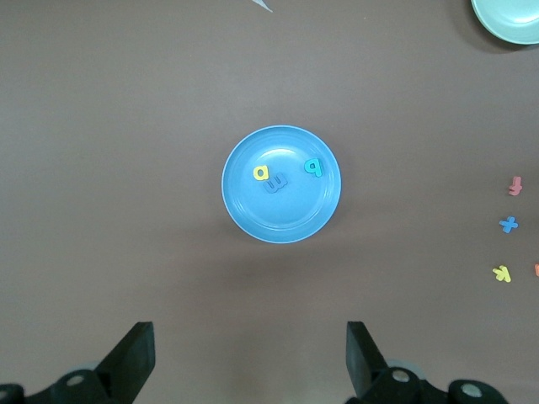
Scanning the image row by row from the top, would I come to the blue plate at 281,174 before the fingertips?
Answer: yes
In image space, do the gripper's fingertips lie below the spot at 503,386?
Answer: no
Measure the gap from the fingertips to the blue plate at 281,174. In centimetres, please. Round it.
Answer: 41 centimetres
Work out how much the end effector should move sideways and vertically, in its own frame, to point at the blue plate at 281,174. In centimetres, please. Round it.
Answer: 3 centimetres right and 8 centimetres up
